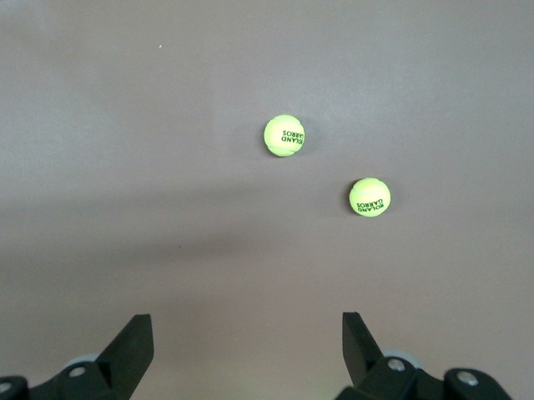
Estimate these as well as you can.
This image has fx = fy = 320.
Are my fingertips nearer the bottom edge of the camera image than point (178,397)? no
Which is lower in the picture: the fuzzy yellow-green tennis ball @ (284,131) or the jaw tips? the jaw tips
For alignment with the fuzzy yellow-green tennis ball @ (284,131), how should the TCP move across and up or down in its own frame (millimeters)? right: 40 millimeters, then up: 130 millimeters
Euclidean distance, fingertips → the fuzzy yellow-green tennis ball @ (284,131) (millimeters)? around 393 millimeters
